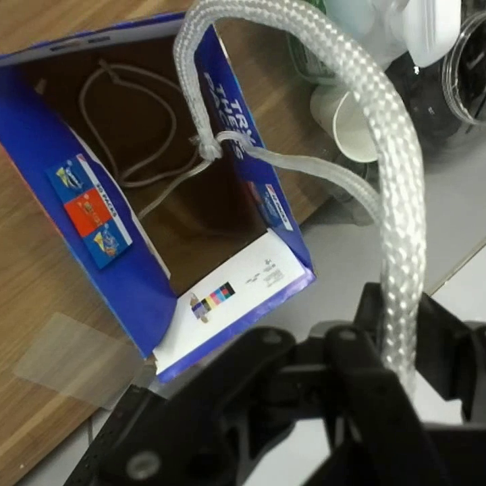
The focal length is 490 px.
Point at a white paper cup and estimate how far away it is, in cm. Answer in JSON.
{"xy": [336, 112], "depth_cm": 53.3}
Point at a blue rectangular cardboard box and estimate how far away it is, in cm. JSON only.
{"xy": [177, 322], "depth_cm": 44.3}
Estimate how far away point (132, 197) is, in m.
0.581
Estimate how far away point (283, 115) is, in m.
0.618
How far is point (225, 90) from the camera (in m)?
0.383
